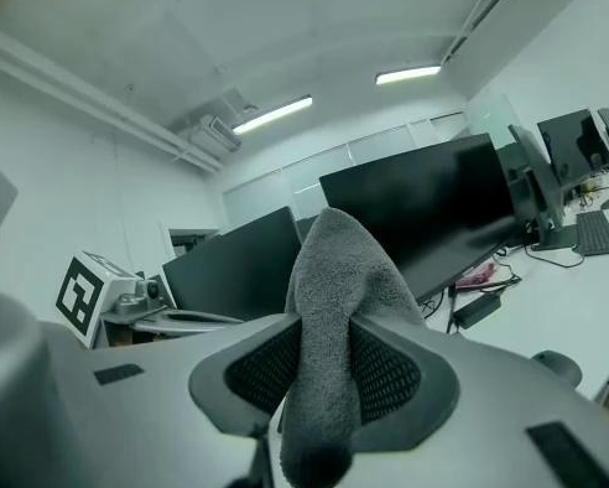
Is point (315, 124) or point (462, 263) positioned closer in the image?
point (462, 263)

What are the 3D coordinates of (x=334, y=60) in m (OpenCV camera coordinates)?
(0.416, -2.877, 2.104)

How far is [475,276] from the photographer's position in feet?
1.558

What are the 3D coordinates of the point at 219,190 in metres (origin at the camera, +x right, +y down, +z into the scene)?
(-1.561, -0.950, 3.200)

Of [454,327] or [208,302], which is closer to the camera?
[454,327]

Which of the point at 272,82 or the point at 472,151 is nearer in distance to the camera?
the point at 472,151

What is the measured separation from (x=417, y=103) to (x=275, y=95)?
2.662 meters

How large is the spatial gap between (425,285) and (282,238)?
36.4cm

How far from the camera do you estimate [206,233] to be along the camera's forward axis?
3080mm

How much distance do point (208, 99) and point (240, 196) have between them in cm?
165.9

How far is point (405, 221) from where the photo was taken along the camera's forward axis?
0.394 metres

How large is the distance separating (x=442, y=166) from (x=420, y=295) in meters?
0.343

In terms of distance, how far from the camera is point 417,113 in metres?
2.580

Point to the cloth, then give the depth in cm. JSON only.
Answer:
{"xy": [328, 341], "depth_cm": 9.8}

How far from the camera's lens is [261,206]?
3133 millimetres

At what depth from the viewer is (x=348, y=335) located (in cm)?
9.6

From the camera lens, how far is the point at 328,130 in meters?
2.848

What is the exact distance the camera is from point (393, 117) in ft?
8.733
